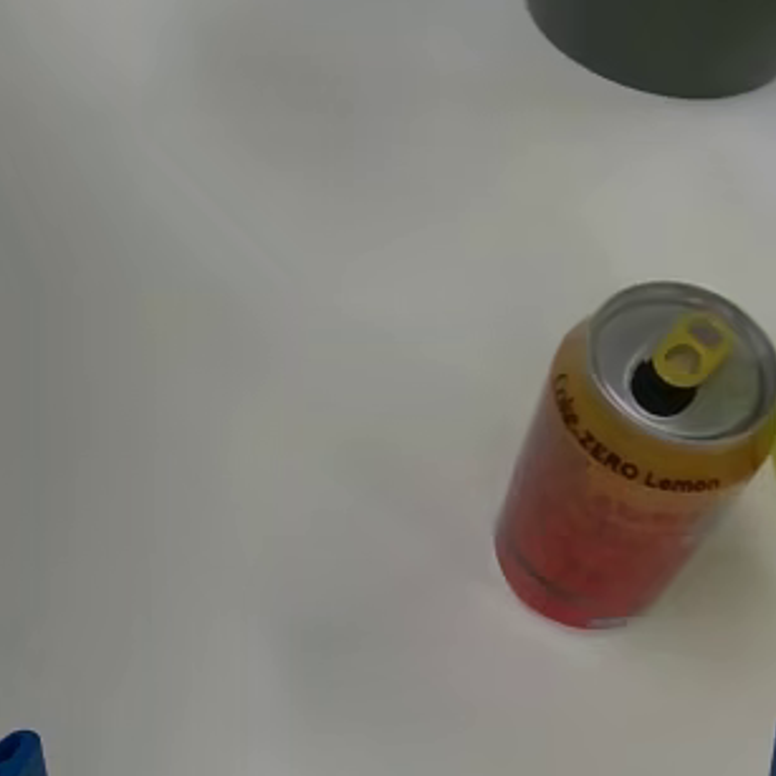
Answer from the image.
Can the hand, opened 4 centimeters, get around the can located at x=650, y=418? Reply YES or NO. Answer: NO
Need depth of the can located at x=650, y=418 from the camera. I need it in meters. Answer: 0.26 meters
